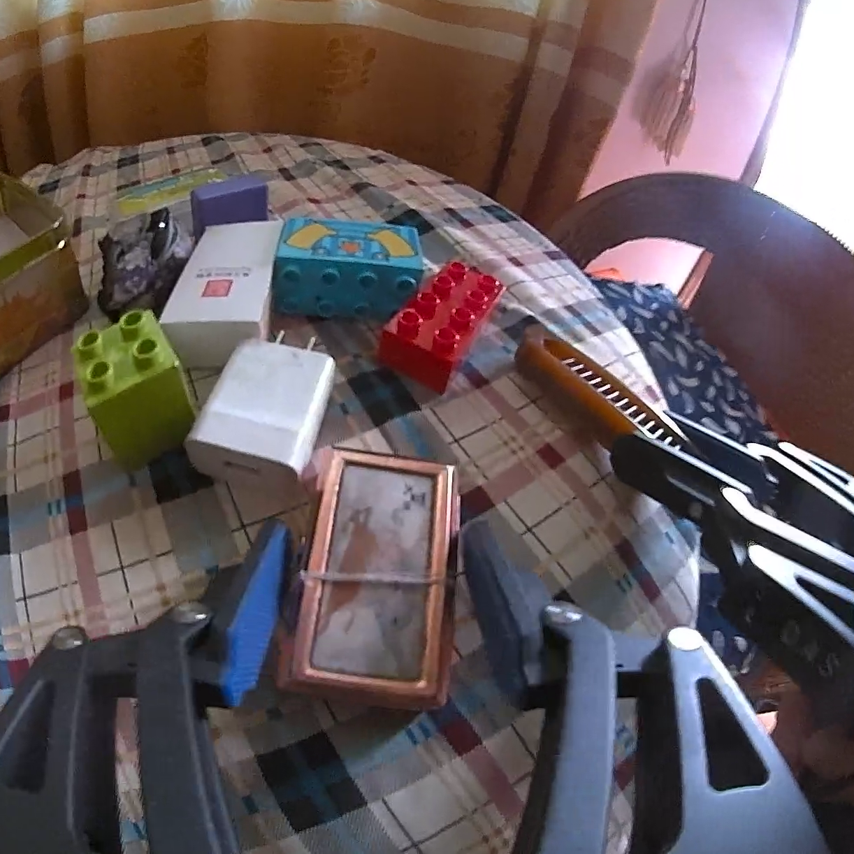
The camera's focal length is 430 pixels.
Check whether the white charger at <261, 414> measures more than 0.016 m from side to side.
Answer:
Yes
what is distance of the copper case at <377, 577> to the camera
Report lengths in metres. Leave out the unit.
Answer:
0.106
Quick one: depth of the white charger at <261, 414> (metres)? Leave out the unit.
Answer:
0.129
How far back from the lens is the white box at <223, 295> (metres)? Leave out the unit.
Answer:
0.152
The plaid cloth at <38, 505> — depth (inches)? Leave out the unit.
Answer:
4.5
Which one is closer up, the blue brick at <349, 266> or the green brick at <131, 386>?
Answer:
green brick
